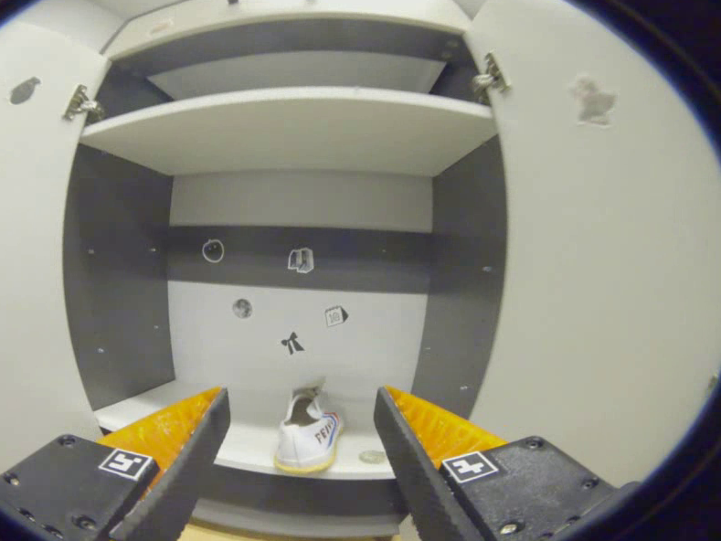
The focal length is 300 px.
Question: how far away is the shoe cabinet at [299, 127] from the camera in this shot
Answer in cm. A rough figure will do.
Answer: 30 cm

Question: how far away is the white shoe at [308, 436] from the camera in this shot
Answer in cm. A rough figure will do.
Answer: 26 cm

Question: how far away is point [281, 467] from the camera in this shot
Answer in cm. A rough figure will do.
Answer: 24 cm

Question: how far away is point [527, 412] from the camera in this shot
Answer in cm. A rough figure will do.
Answer: 17 cm

